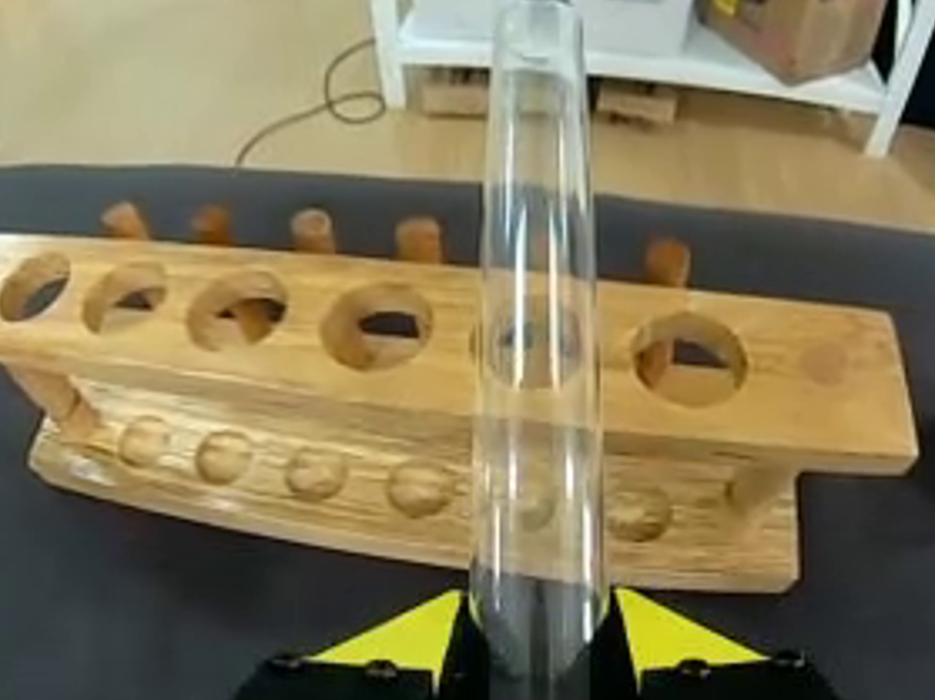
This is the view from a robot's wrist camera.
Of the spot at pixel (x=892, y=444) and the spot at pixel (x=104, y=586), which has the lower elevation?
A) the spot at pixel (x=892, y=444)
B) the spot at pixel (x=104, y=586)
B
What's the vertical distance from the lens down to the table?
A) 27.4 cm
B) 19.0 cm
B
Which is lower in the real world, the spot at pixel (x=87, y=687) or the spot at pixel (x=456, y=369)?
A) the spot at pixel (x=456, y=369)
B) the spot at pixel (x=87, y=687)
B
